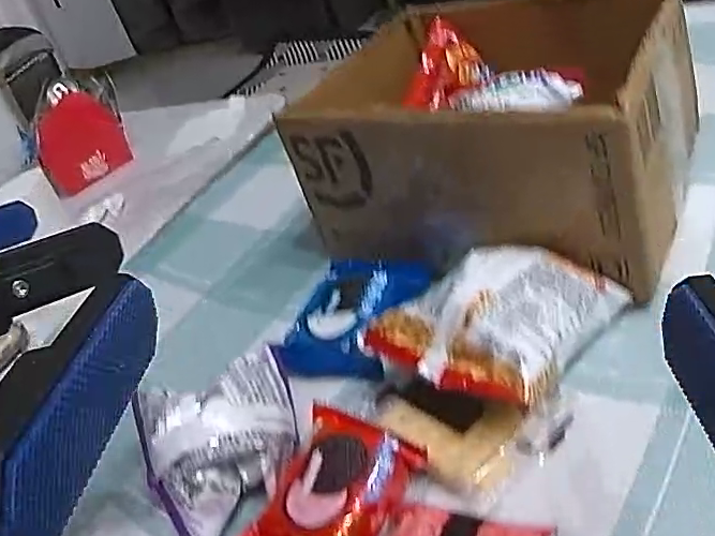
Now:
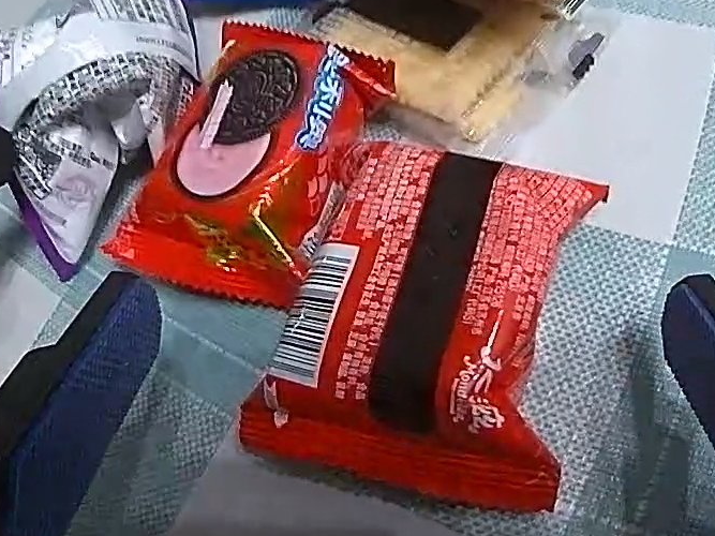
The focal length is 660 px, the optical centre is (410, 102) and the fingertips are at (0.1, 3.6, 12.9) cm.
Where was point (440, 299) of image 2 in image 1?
out of view
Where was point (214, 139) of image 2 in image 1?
[311, 490]
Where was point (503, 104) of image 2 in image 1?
[497, 469]
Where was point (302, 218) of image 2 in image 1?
out of view
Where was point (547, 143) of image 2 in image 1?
[521, 498]
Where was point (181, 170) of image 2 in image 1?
[288, 506]
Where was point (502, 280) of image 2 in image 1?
out of view
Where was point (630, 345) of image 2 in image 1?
out of view
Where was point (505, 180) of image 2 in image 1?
[484, 532]
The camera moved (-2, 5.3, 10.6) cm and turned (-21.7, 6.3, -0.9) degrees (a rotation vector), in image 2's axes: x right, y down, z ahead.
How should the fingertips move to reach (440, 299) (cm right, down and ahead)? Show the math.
In image 1: out of view, so can't triangulate
Depth by eye ≈ 12.6 cm
Right of the camera = (x - centre x) · depth / focal length = (440 - 410) · 12.6 / 660 = 0.6 cm
Down from the camera = (y - centre y) · depth / focal length = (299 - 102) · 12.6 / 660 = 3.8 cm
Offset = (right, down, depth) - fingertips = (0.6, 3.8, 12.6) - (0.1, 3.6, 12.9) = (0.5, 0.2, -0.3) cm
If I closed now, would that point be between the fingertips? yes
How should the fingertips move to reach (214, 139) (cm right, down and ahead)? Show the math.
In image 1: (311, 490)
Lens distortion: too large to triangulate
Depth by eye ≈ 17.3 cm
Right of the camera ≈ -5.3 cm
Down from the camera ≈ 1.0 cm
Offset = (right, down, depth) - fingertips = (-5.3, 1.0, 17.3) - (0.1, 3.6, 12.9) = (-5.4, -2.6, 4.4) cm
If I closed now, would that point be between the fingertips? no
